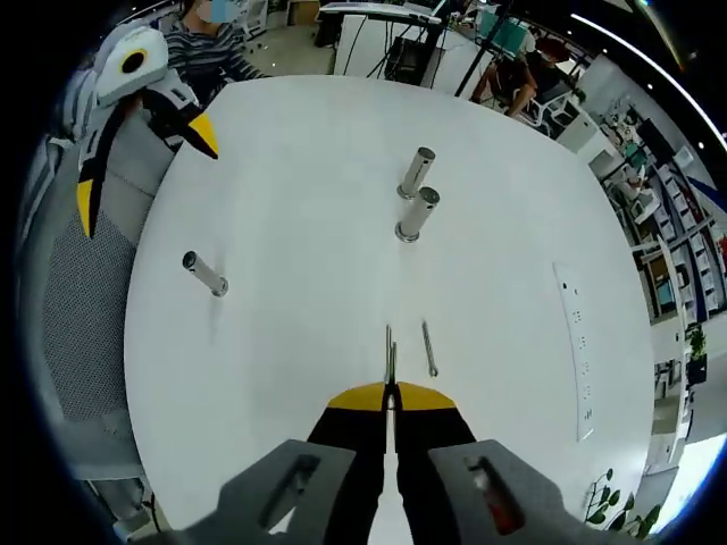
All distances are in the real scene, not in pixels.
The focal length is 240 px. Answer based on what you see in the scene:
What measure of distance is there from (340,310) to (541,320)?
0.247m

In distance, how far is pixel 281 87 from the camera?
1.049 feet

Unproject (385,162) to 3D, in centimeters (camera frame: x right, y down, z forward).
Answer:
(0.8, -14.7, 28.4)

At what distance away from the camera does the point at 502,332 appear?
0.772ft

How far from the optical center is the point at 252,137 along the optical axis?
0.258 meters

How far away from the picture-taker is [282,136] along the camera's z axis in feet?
0.879

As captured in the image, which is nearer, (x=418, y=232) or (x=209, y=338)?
(x=209, y=338)

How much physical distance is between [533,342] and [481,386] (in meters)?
0.095

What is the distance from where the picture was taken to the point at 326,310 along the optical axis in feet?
0.669

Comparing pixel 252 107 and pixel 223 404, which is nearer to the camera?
pixel 223 404

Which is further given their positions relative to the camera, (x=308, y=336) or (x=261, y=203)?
(x=261, y=203)

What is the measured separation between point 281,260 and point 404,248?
0.123 m

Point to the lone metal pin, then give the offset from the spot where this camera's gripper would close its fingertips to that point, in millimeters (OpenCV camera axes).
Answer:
(203, 275), offset (-139, -63, 23)

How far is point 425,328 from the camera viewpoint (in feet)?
0.711

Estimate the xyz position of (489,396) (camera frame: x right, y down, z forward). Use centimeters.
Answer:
(11.2, 12.2, 20.6)

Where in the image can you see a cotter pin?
(391,348)

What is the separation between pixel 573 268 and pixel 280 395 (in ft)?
1.472

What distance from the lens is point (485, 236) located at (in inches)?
10.91

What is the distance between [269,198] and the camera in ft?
0.756
